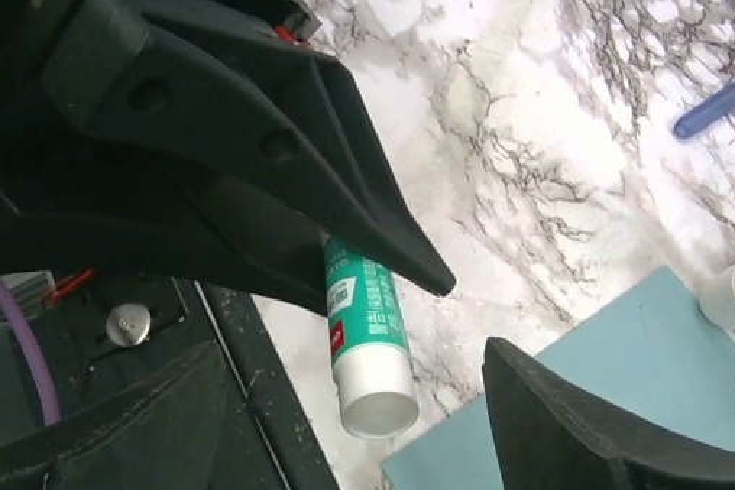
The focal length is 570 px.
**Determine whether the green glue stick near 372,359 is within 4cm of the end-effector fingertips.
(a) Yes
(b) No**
a

